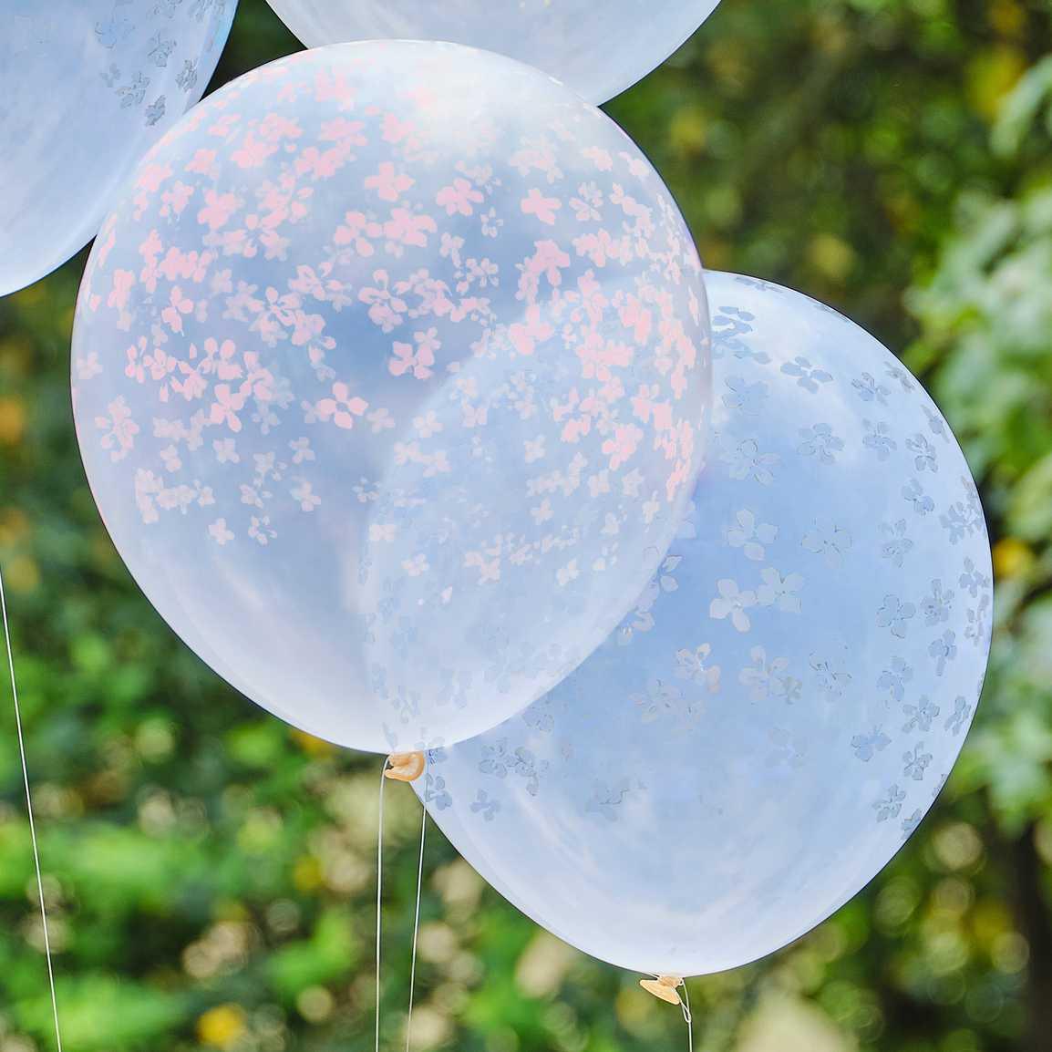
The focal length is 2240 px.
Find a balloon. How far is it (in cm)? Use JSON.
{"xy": [395, 383], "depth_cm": 97.0}
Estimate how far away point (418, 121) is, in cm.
98.8
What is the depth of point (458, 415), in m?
0.98
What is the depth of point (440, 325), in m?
0.97
